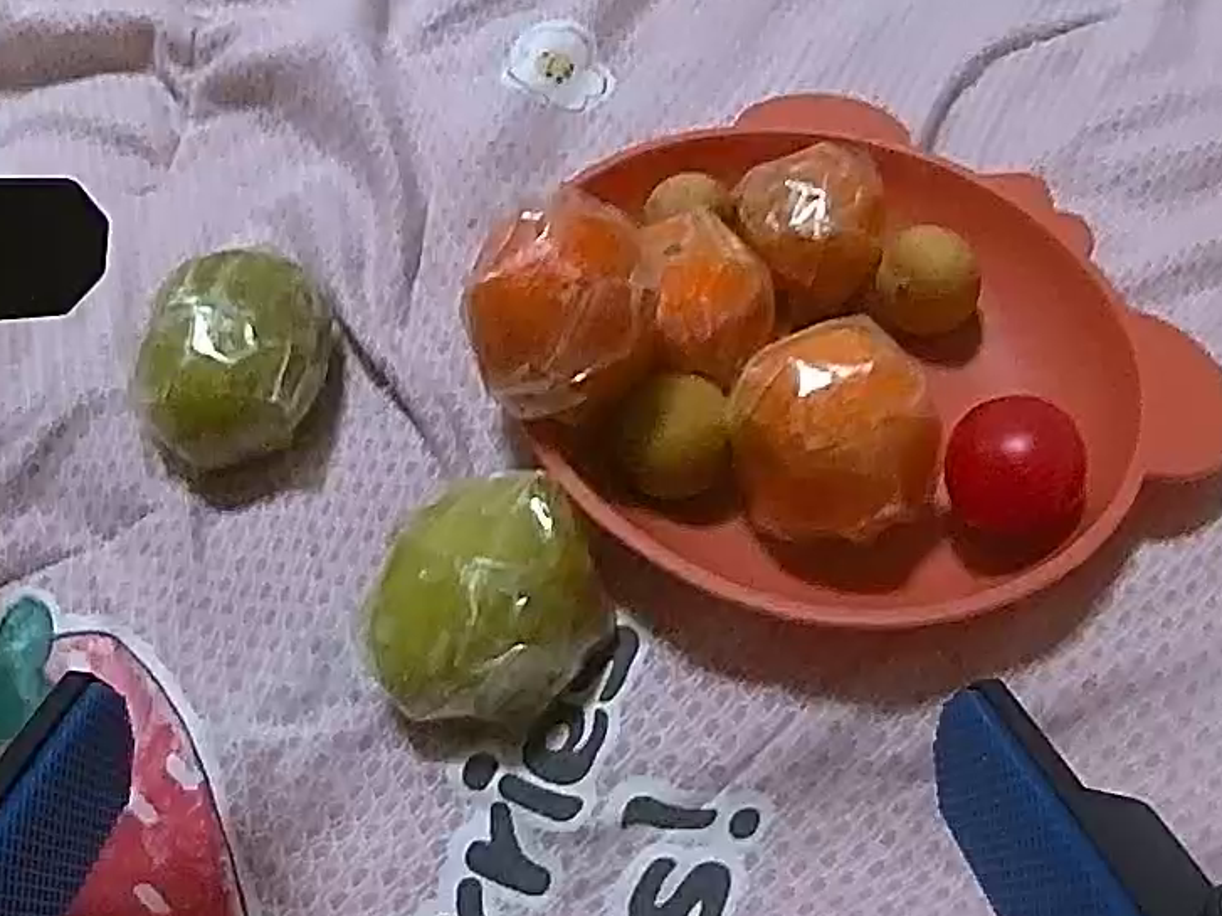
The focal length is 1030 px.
With x increasing to the right across the image, is the x-coordinate of the green fruit located at column 491, row 609 less than that of the red tomato located at column 1014, row 458?
yes
Which way do you tap the green fruit located at column 491, row 609, left or right in this view, to open the gap between it and the red tomato located at column 1014, row 458?
left
Sweeping your eyes across from the left edge, would the orange-red plate located at column 1153, row 412 be seen after or before the midpoint?
after
